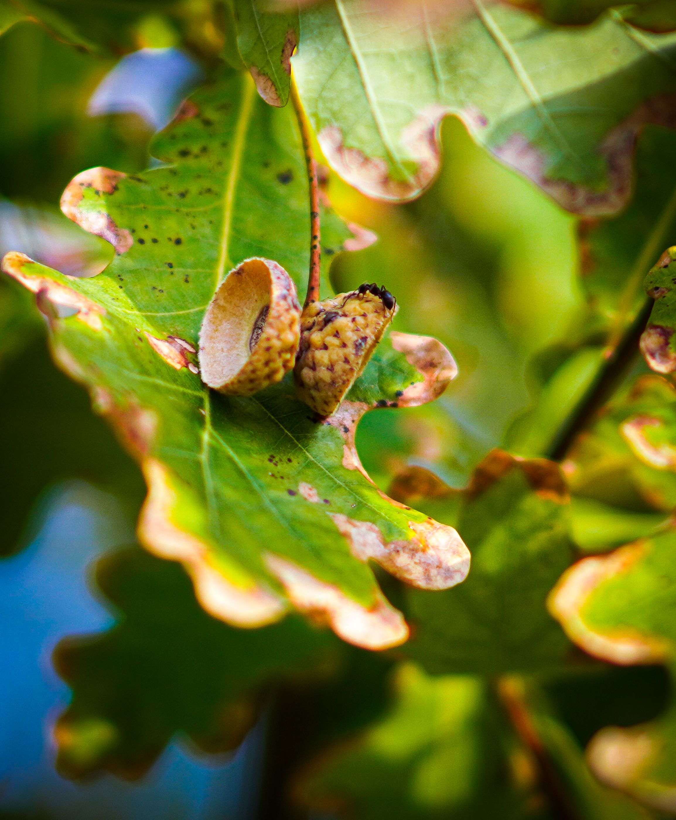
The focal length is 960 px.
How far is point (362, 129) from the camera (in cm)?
12.7
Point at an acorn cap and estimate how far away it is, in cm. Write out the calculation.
Pixel: (250, 329)
Endpoints: (230, 392), (270, 261)
Apparent size = √((270 - 230)² + (392 - 261)²) = 137 px
Real size ≈ 1.5 cm
Depth = focal length × real size / apparent size = 960 × 1.5 / 137 = 10.5 cm
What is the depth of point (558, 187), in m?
0.133
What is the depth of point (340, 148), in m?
0.125
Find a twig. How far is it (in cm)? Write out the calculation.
Pixel: (313, 197)
Endpoints: (292, 77), (317, 300)
Apparent size = √((317 - 292)² + (300 - 77)²) = 224 px
Real size ≈ 2.6 cm
Depth = focal length × real size / apparent size = 960 × 2.6 / 224 = 11.1 cm
